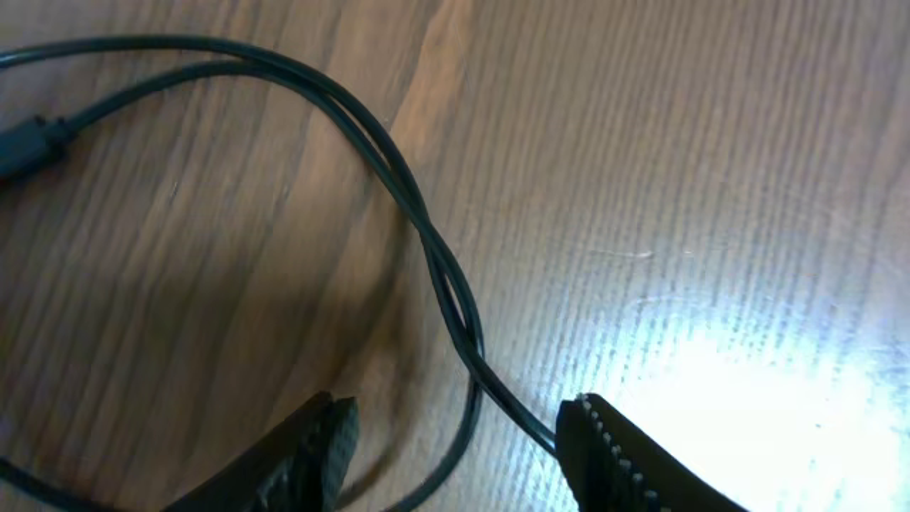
The black plug lies roughly 0.159m from the fingertips.
